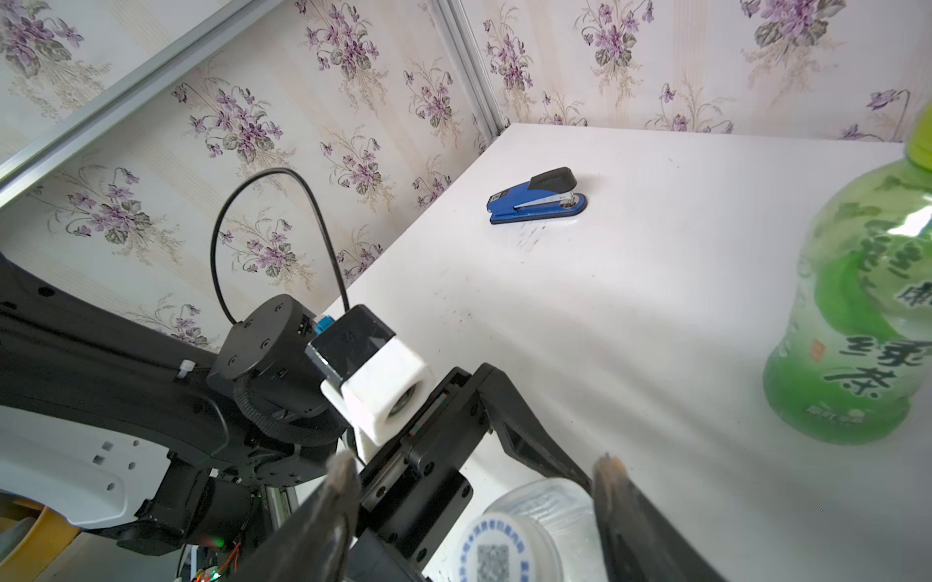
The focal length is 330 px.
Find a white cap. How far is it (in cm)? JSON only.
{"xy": [506, 546], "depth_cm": 10.4}
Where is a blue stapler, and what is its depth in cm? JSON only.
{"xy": [545, 197], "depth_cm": 48.0}
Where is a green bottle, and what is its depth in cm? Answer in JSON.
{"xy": [849, 362], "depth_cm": 17.4}
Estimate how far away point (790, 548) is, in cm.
21.1
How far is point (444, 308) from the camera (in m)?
0.490
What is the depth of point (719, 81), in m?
0.432
